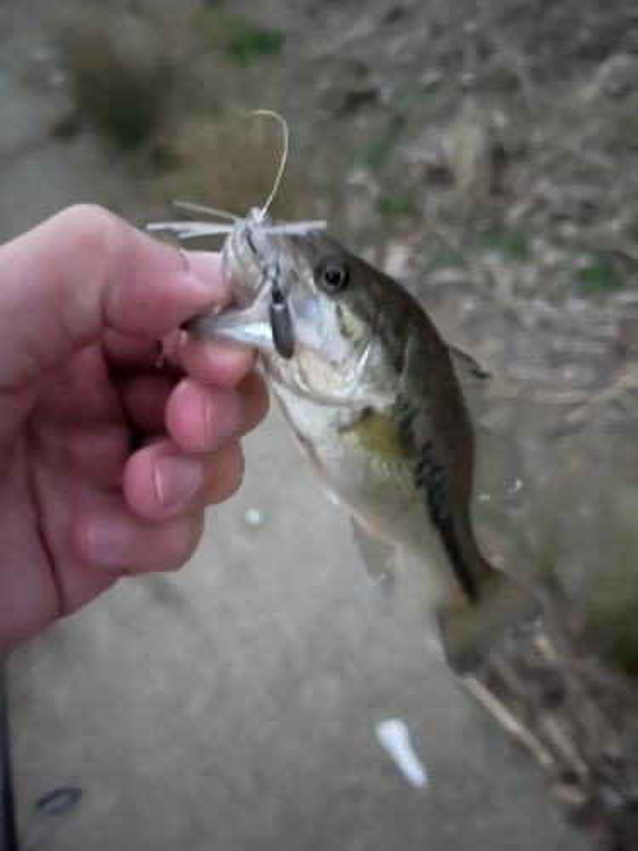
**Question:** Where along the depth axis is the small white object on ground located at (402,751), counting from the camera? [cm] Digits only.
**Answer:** 66.0

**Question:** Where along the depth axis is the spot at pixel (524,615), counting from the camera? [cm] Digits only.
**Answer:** 53.0

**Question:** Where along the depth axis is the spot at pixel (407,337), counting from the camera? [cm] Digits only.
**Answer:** 42.5

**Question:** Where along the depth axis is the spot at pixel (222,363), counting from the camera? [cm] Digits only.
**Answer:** 41.9

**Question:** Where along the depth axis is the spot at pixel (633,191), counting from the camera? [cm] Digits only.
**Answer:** 75.0

